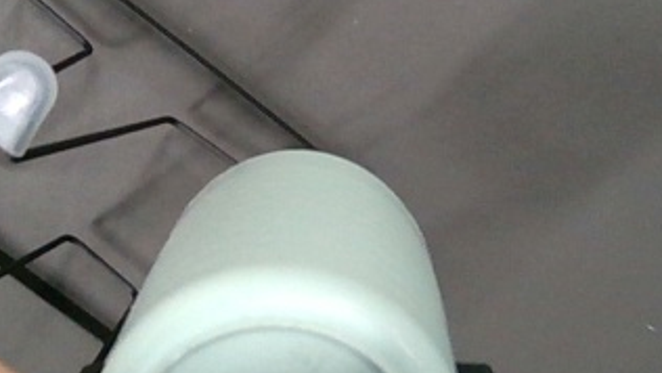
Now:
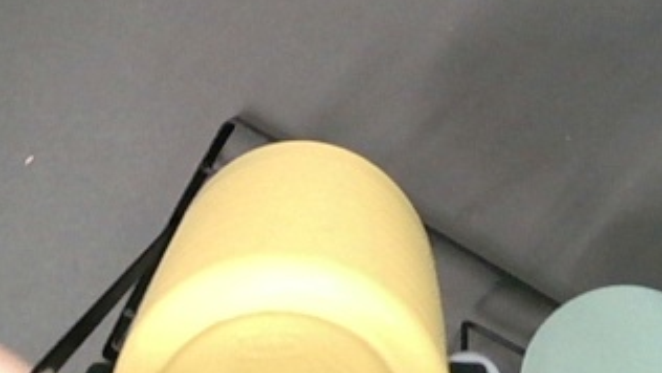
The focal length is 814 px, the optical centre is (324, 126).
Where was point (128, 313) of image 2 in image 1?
out of view
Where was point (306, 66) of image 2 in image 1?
out of view
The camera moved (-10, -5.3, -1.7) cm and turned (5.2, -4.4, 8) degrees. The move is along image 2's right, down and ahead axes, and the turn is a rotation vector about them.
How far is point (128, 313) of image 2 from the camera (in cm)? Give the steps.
Same point in image 1: out of view, so can't triangulate
Estimated depth ≈ 38.0 cm
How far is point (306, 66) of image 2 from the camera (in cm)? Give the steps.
Same point in image 1: out of view, so can't triangulate
Estimated depth ≈ 37.4 cm
